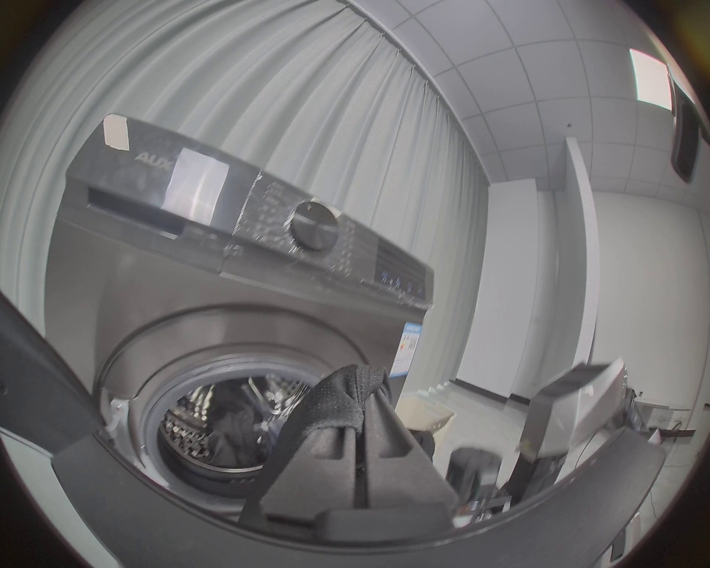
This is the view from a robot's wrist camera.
From the camera's viewpoint, the closer of the spot at (384,307) and the spot at (511,323) is the spot at (384,307).
Looking at the spot at (270,146) and the spot at (459,349), what sits nearer the lens is the spot at (270,146).
A string stretched from the spot at (347,248) to the spot at (442,160) would measure 1.77 m.
